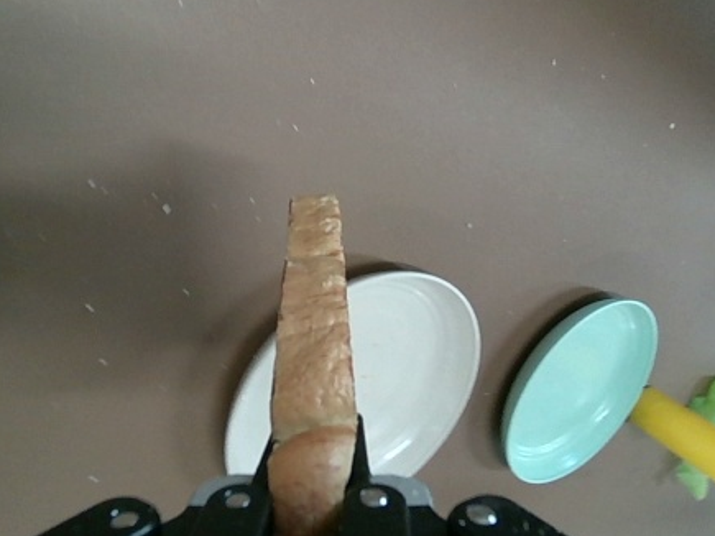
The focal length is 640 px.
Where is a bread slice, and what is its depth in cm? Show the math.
Location: (314, 403)
Endpoints: (273, 394), (354, 398)
Apparent span = √((354 - 273)² + (398 - 394)²) = 81 px
Actual span ≈ 1.7 cm
Distance = focal length × actual span / apparent span = 640 × 1.7 / 81 = 13.4 cm
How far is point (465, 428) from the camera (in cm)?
56.1
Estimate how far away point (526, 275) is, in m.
0.525
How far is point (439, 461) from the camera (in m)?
0.556
